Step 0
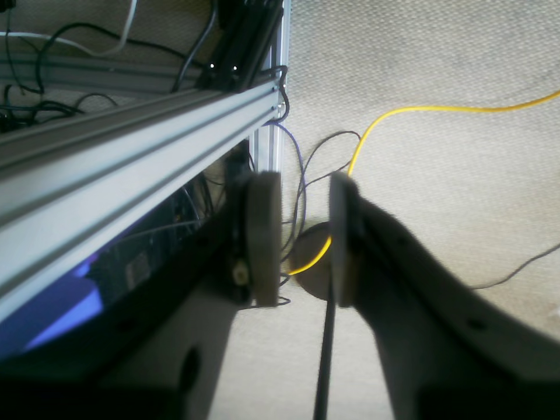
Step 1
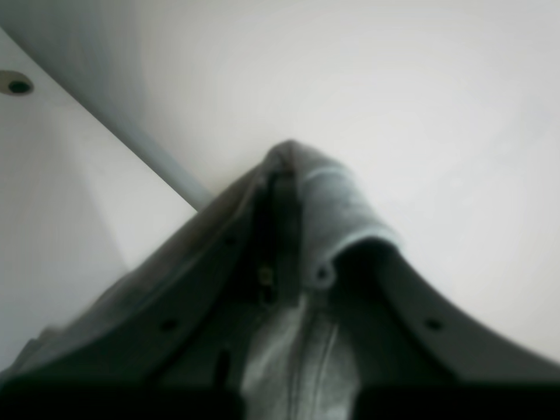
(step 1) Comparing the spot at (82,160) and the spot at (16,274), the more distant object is the spot at (82,160).
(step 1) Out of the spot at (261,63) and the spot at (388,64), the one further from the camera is the spot at (261,63).
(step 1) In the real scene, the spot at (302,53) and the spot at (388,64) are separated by 13.2 centimetres, point to point.
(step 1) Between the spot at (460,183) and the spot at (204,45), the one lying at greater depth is the spot at (204,45).
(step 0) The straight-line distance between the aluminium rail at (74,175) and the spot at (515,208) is 74.4 centimetres.
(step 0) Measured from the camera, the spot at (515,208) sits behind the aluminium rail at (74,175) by 44.1 centimetres.
